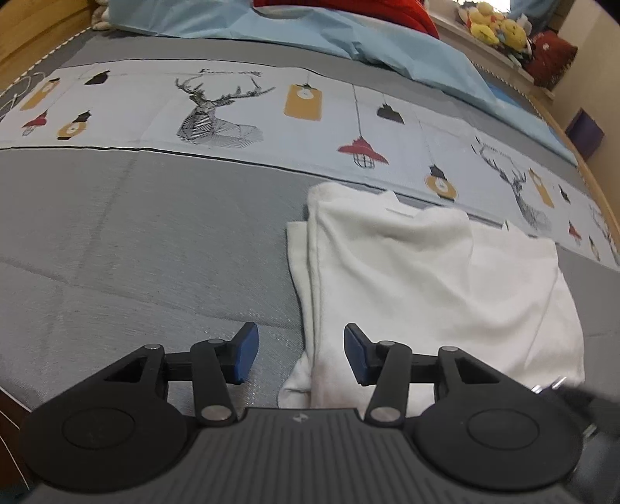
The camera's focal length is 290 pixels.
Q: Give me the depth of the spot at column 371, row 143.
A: Maybe 42.6 centimeters.
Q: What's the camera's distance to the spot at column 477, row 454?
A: It's roughly 4.1 centimeters from the lens.
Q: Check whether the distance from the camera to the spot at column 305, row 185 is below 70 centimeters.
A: Yes.
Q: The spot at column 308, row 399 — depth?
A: That's 22.8 centimeters.
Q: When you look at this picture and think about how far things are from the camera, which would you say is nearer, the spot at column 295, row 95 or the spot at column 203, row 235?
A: That would be the spot at column 203, row 235.
